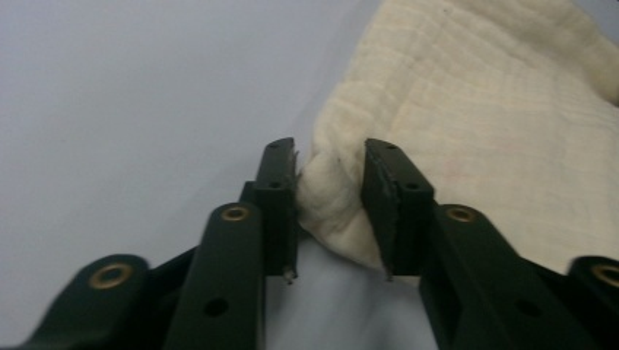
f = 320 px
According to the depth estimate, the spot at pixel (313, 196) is 95 mm from the camera.
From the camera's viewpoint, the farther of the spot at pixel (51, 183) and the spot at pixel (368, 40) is the spot at pixel (368, 40).
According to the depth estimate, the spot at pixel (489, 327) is 49 mm from the camera.
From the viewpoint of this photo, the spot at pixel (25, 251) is 93 mm away.
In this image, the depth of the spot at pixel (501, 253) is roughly 62 mm.
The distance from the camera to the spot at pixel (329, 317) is 103 mm.
